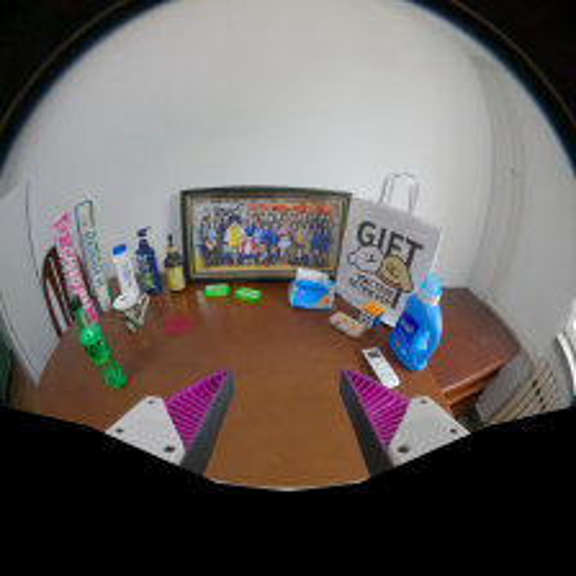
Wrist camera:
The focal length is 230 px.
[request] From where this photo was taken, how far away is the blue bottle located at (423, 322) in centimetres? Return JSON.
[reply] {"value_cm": 47.0}
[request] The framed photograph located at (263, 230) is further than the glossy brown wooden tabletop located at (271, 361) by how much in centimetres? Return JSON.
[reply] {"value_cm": 25.0}
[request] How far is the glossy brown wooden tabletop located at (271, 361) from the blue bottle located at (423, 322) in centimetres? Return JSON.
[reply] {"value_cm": 38.6}
